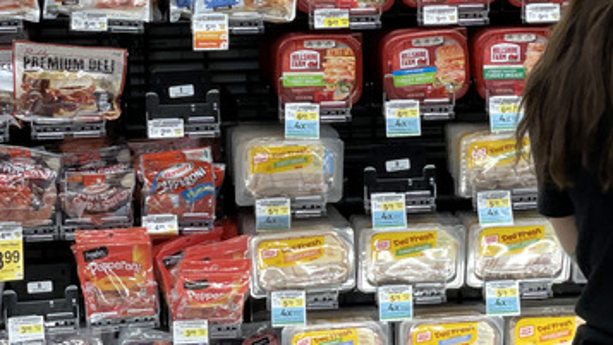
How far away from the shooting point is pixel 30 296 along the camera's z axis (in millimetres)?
3380

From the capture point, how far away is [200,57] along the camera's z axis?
3.70m

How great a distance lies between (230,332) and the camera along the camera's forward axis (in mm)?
3396

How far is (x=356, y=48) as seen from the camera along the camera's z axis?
3.29 metres

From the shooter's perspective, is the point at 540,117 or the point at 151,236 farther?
the point at 151,236

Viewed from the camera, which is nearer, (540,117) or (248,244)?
(540,117)

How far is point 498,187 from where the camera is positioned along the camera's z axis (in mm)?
3381

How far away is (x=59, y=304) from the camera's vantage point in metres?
3.38

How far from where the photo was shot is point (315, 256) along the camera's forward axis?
337 centimetres

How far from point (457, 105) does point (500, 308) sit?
2.11 ft

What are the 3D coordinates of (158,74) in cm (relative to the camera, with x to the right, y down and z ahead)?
(-41, -27, 329)

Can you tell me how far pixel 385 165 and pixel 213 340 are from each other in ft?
2.39

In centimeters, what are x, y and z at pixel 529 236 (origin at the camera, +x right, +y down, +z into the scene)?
(66, 19, 342)

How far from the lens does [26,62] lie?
10.6 feet

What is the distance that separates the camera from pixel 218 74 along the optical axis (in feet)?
12.2

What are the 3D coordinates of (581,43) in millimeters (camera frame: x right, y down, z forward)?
(409, -191, 1717)

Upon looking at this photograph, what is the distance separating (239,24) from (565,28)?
1.61 meters

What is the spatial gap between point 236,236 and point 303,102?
0.46 m

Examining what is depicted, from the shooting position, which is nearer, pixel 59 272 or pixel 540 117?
pixel 540 117

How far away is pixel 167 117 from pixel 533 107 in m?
1.67

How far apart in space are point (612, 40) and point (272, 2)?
63.8 inches
